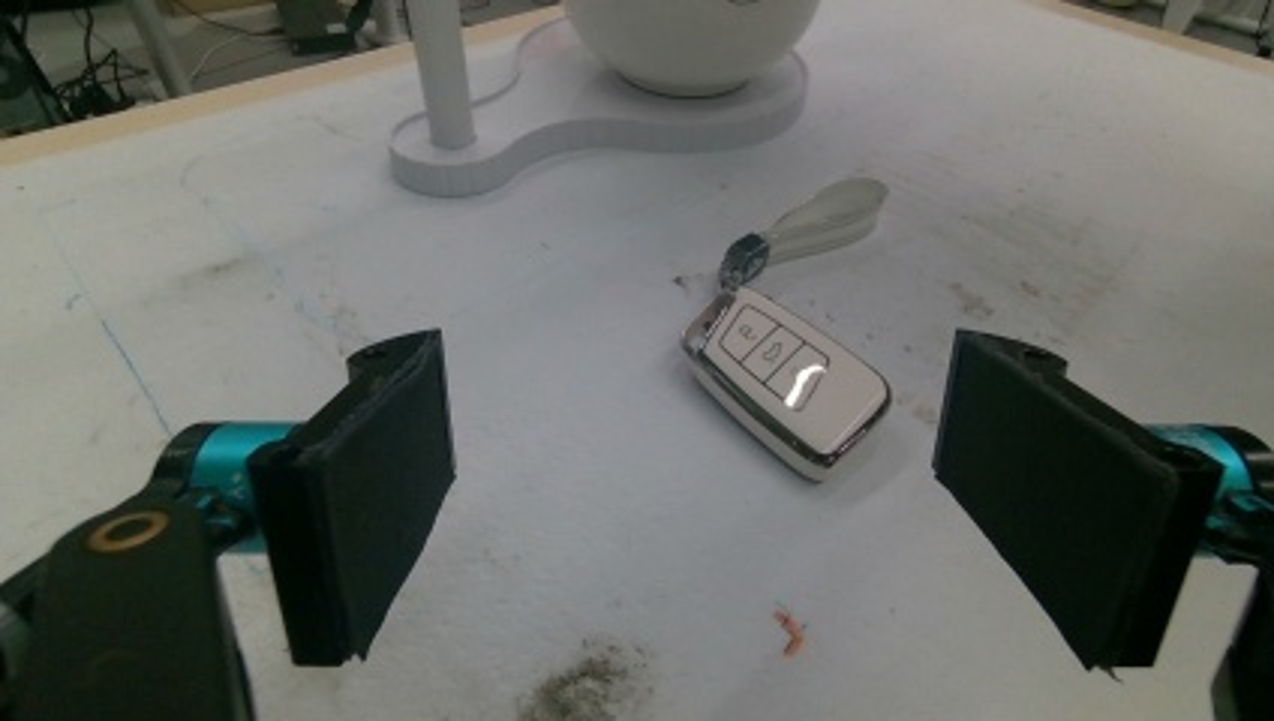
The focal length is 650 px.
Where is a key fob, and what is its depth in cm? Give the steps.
Pixel: (794, 386)
Edges: (706, 311), (857, 439)
Apparent span = √((857 - 706)² + (439 - 311)²) = 198 px
True span ≈ 6.4 cm
Depth = focal length × true span / apparent span = 650 × 6.4 / 198 = 21.0 cm
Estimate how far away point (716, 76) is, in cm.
32.0
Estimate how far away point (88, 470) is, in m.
0.185
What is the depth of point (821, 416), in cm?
19.3
